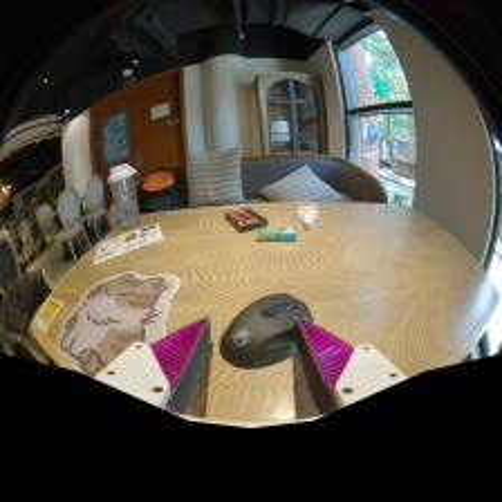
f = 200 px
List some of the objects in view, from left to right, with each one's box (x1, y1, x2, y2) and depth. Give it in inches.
1. cat-shaped mouse pad: [58, 271, 179, 376]; 10.1 in
2. white chair: [83, 175, 112, 240]; 89.4 in
3. white sticker sheet: [94, 222, 164, 264]; 20.6 in
4. clear plastic bottle: [108, 164, 141, 229]; 19.2 in
5. striped pillow: [186, 146, 244, 208]; 53.9 in
6. brown leather sofa: [242, 155, 388, 204]; 56.3 in
7. wooden cabinet: [255, 72, 327, 155]; 73.8 in
8. green blue small box: [255, 226, 296, 242]; 16.6 in
9. striped pillow: [260, 164, 350, 202]; 51.0 in
10. white light bulb: [298, 202, 318, 231]; 20.5 in

